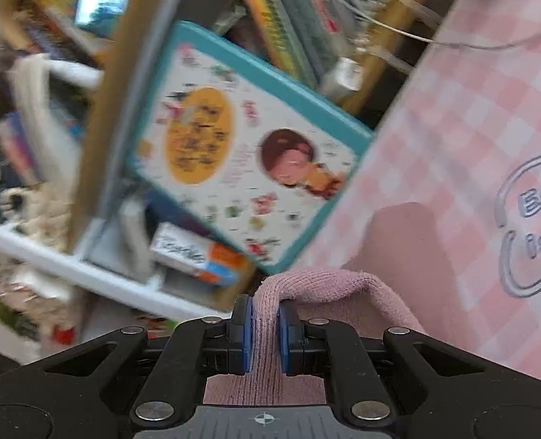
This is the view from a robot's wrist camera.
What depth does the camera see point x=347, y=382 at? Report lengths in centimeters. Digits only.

6.4

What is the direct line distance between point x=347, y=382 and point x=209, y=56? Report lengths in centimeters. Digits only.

41.3

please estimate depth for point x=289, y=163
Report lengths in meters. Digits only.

0.434

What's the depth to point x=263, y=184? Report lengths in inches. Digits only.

18.1

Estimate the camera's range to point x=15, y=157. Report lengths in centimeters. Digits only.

49.6

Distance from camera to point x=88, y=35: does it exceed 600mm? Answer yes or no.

no

